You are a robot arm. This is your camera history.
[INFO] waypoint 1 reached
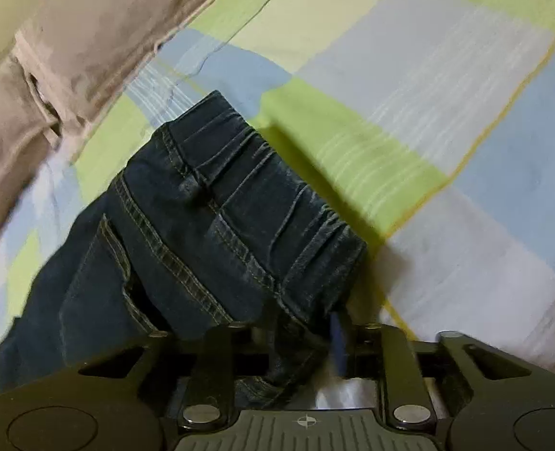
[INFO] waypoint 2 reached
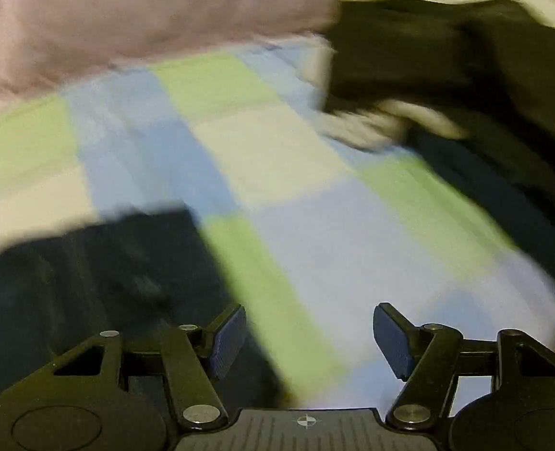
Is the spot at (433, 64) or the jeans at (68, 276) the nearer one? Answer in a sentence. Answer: The jeans at (68, 276) are in front.
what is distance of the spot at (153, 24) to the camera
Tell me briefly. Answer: Close to 518 millimetres.
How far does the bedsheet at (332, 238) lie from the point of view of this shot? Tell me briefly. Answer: Somewhere near 329 millimetres.
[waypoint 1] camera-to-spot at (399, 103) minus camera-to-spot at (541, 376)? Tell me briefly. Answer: Around 168 millimetres deeper.
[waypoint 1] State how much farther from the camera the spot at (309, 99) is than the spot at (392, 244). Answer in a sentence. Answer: Depth difference is 89 millimetres.
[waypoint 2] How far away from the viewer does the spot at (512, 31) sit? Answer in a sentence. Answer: The depth is 293 millimetres.
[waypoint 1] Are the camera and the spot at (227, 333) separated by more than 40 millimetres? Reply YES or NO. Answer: YES
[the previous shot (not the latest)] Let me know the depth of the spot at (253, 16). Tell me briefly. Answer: About 396 millimetres.
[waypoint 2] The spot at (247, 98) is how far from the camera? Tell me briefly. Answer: 487 millimetres or so.
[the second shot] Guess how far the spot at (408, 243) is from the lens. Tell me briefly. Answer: Looks like 329 millimetres.
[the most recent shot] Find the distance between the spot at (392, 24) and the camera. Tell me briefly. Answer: 415 millimetres or so.
